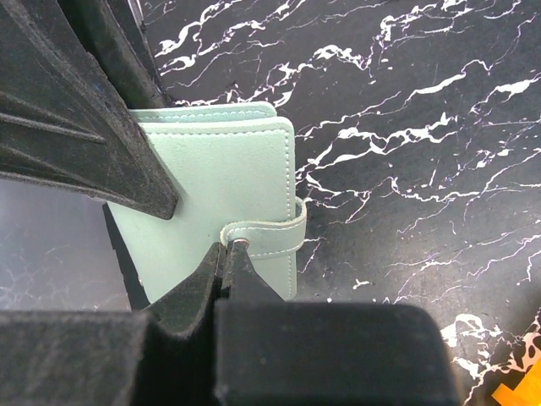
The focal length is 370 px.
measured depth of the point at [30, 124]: 11.1 cm
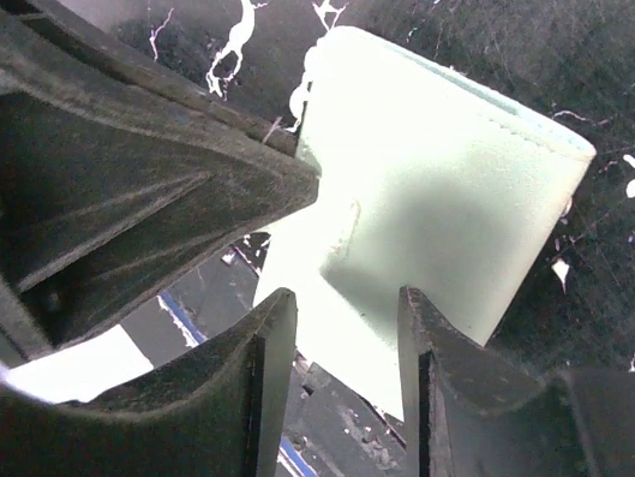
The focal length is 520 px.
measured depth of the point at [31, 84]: 8.9 cm
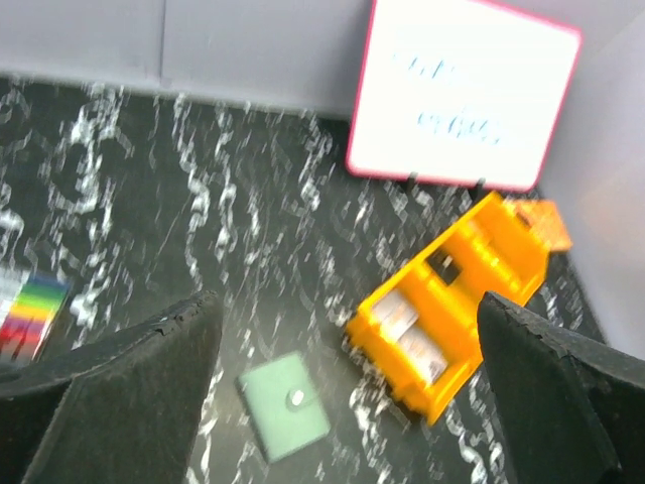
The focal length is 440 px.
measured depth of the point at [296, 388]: 52.8 cm
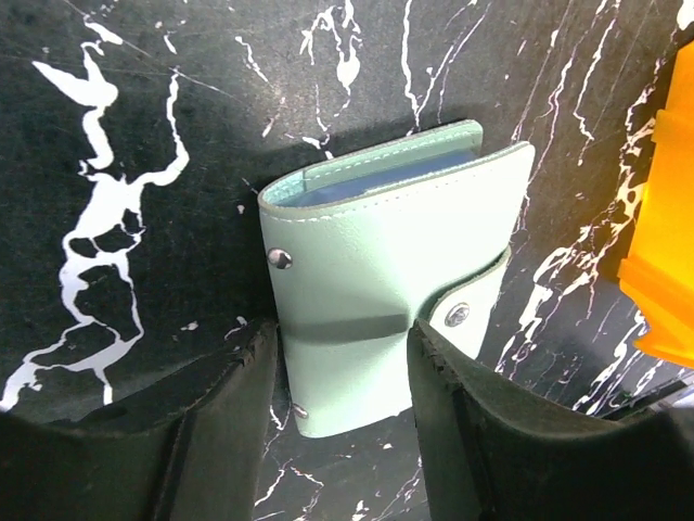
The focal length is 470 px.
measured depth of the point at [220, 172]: 11.2 cm
